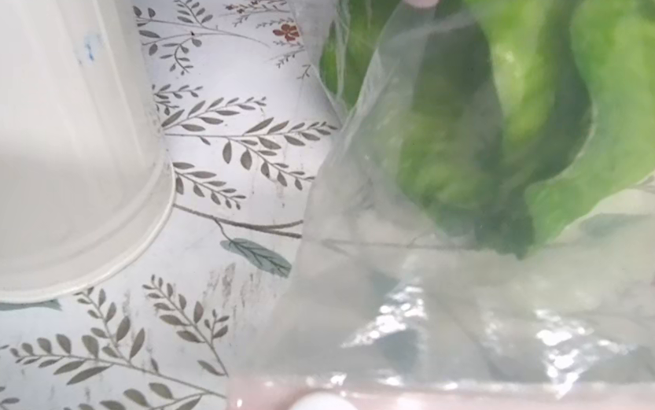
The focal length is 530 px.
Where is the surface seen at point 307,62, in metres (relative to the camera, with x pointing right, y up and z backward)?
(-0.010, 0.062, -0.265)

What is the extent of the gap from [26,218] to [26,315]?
0.036m

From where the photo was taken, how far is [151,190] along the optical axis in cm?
18.2

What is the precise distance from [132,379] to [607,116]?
5.76 inches

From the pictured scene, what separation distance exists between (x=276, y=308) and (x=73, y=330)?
66 millimetres

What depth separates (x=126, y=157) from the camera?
0.165m

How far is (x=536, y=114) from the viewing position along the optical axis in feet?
0.436

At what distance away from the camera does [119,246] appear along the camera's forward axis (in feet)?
0.576

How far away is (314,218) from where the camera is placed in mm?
197

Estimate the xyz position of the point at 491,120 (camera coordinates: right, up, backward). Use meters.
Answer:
(0.040, 0.019, -0.138)

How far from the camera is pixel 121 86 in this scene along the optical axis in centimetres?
15.4

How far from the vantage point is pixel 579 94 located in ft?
0.438

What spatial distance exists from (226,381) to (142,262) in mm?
54

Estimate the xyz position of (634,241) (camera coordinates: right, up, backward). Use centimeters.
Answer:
(10.9, -1.4, -19.6)

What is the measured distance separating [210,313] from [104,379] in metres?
0.037

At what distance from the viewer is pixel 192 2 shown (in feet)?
0.979

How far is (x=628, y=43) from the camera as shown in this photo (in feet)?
0.452
